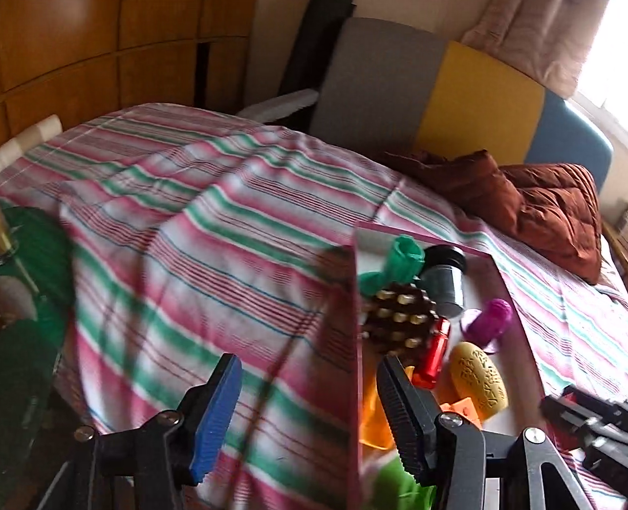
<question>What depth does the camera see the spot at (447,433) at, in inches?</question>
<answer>Maybe 2.5 in.</answer>
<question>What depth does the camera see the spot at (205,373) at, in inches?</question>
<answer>Maybe 7.9 in.</answer>
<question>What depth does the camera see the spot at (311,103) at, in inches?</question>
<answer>Maybe 38.2 in.</answer>
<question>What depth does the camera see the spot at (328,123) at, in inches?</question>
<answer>Maybe 40.7 in.</answer>
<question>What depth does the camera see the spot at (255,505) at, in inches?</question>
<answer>Maybe 5.5 in.</answer>
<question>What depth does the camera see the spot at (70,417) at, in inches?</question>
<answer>Maybe 5.9 in.</answer>
